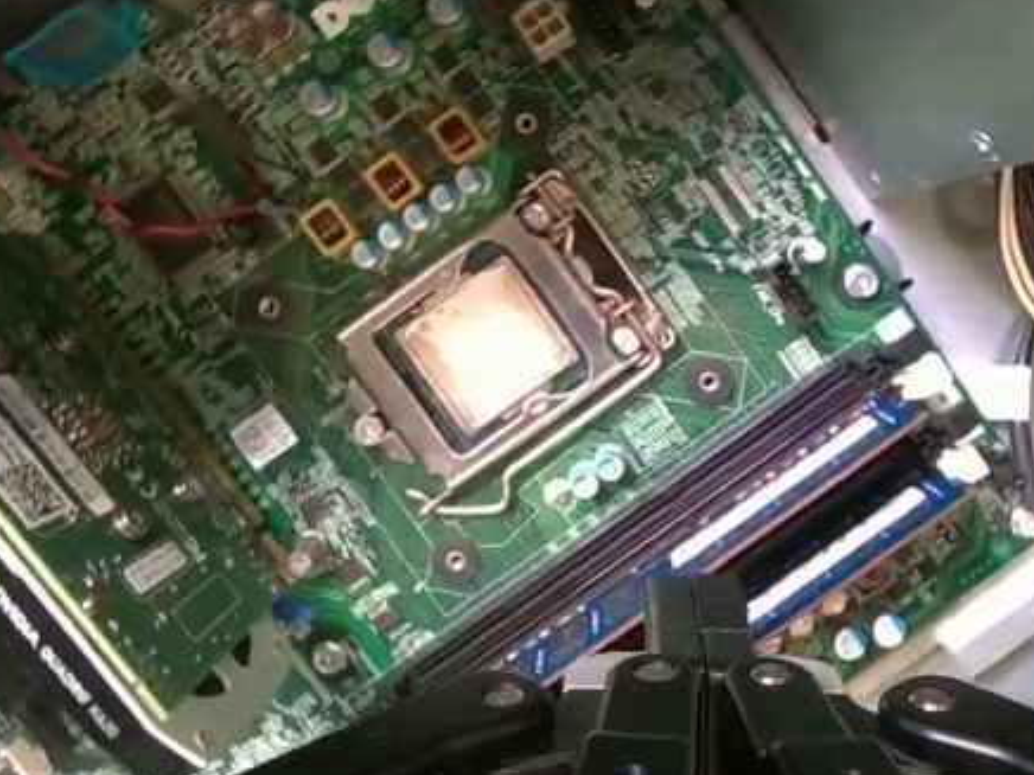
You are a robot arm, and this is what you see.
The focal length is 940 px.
how long is the processor socket at [527, 330] actually, not in the image
Reply in plain English. Answer: I'd say 72 millimetres.
gripper aperture needed for the processor socket at [527, 330]? Reply in plain English. Answer: Roughly 50 millimetres.
What's the length of the vector from the green motherboard at [449, 242] to the processor socket at [527, 330]? Reply in plain English. Answer: I get 28 millimetres.
